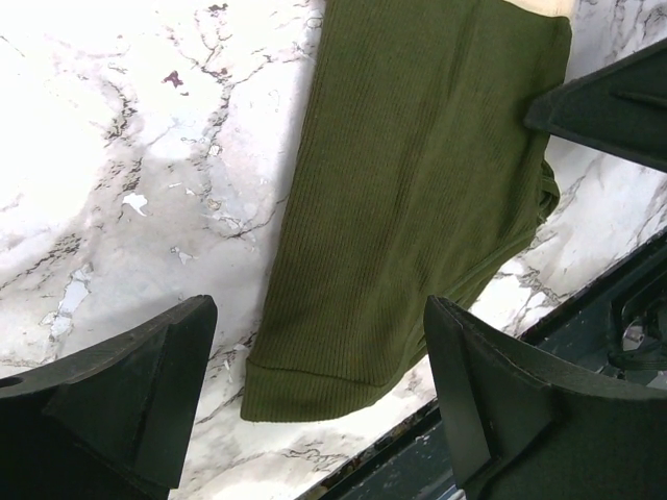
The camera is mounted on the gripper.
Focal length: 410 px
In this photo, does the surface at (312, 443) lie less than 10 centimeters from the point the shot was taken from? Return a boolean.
False
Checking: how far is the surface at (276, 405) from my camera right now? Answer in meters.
0.193
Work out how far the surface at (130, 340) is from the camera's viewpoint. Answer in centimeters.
9.8
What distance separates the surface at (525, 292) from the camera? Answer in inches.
10.5
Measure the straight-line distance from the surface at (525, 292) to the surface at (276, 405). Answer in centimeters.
17.6
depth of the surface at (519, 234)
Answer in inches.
9.3
